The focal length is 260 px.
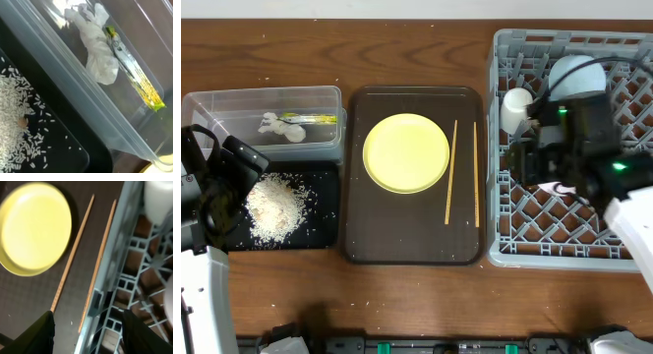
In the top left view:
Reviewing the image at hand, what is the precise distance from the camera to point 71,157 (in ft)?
1.07

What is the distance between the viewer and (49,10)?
0.33 meters

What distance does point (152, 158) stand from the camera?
0.853 ft

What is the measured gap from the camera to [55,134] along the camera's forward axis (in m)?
0.32

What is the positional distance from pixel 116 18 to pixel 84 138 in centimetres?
16.3

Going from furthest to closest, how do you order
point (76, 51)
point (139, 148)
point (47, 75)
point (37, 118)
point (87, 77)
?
1. point (76, 51)
2. point (37, 118)
3. point (47, 75)
4. point (139, 148)
5. point (87, 77)

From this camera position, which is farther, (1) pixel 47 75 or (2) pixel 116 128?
(1) pixel 47 75

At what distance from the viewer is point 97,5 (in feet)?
1.06

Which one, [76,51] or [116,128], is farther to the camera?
[76,51]

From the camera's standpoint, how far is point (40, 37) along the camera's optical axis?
0.23 metres

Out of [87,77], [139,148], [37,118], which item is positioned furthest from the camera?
[37,118]

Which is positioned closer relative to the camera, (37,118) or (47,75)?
(47,75)

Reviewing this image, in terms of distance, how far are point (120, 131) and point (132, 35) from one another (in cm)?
14.7

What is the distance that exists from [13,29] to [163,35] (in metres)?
0.17

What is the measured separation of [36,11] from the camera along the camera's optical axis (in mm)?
215

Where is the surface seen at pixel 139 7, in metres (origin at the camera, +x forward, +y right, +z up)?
(0.317, 0.060, 0.092)

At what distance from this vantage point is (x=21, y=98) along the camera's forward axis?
30.2cm

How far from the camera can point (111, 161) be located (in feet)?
1.01

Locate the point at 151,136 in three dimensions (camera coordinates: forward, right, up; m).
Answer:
(0.328, 0.079, -0.063)

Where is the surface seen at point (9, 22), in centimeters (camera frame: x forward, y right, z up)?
(26.0, -7.9, 6.5)

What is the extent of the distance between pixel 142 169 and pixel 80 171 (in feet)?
0.33

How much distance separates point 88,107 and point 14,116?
91 mm

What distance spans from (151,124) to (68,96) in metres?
0.13
